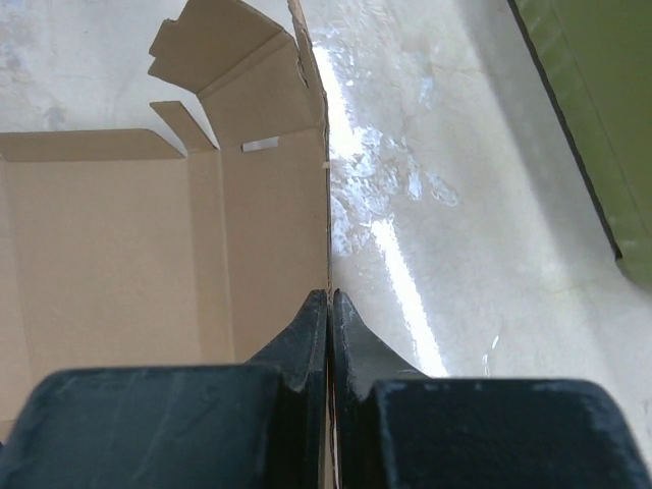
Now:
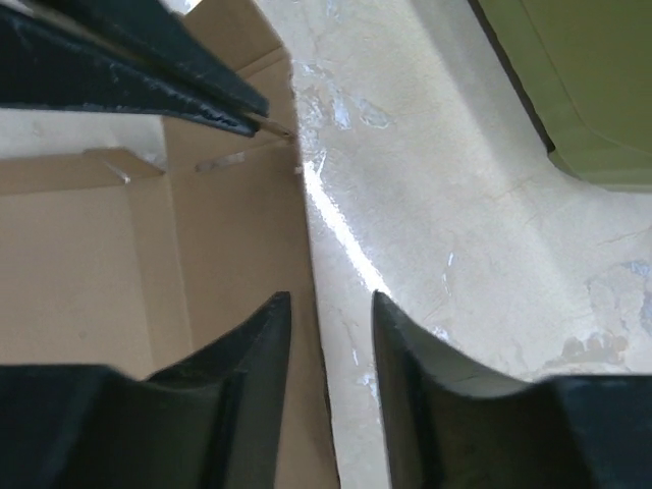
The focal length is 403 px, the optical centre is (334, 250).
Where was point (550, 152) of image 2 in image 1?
[618, 259]
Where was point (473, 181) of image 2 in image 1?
[531, 271]
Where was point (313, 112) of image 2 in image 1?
[390, 180]
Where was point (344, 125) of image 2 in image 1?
[416, 196]
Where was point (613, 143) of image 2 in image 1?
out of view
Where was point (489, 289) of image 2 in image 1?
hidden
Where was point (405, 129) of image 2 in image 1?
[472, 210]
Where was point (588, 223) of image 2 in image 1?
out of view
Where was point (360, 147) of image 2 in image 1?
[426, 218]
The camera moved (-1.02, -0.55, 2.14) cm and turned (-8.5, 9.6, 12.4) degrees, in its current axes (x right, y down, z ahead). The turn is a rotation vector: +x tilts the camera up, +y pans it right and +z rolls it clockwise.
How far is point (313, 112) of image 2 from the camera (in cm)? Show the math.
Match in image 1: (390, 180)
Lens distortion: small
Without the rotation = (390, 180) rotated by (8.5, -9.6, -12.4) degrees = (300, 114)
Parallax in x = 300 − 313 = -13 px
Pixels from centre = 300 − 334 = -34 px
Depth = (focal length × move right − pixels from centre × move ahead) / parallax = (403 × (-1.02) − (-34) × 2.14) / (-13) = (-411.06 − (-72.76)) / (-13) = -338.3 / (-13) = 26.0 cm
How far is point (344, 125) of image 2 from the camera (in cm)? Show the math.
Match in image 1: (416, 196)
Lens distortion: small
Without the rotation = (416, 196) rotated by (8.5, -9.6, -12.4) degrees = (329, 126)
Parallax in x = 329 − 344 = -15 px
Pixels from centre = 329 − 334 = -5 px
Depth = (focal length × move right − pixels from centre × move ahead) / parallax = (403 × (-1.02) − (-5) × 2.14) / (-15) = (-411.06 − (-10.7)) / (-15) = -400.36 / (-15) = 26.7 cm
